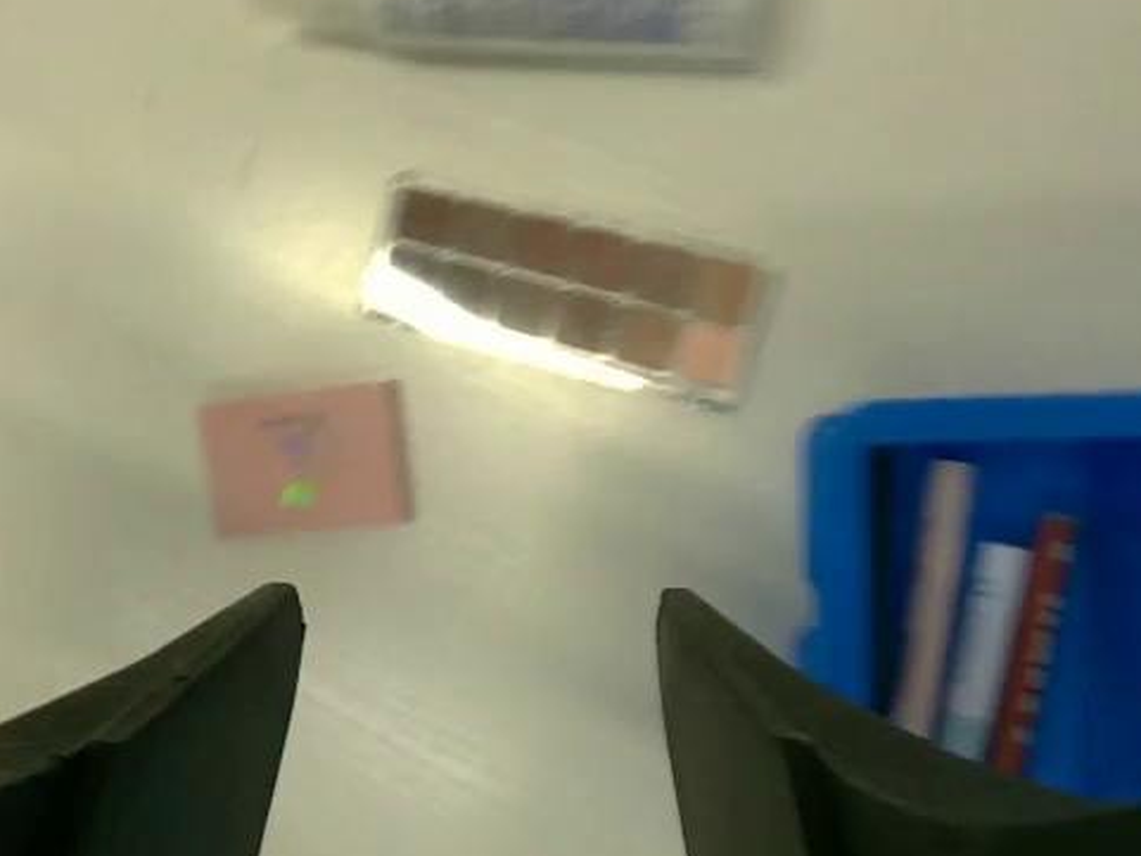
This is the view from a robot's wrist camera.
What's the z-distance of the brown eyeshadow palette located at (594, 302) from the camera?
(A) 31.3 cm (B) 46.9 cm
(A) 31.3 cm
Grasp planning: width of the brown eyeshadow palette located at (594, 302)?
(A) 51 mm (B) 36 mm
(A) 51 mm
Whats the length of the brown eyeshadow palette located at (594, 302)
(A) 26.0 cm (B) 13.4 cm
(B) 13.4 cm
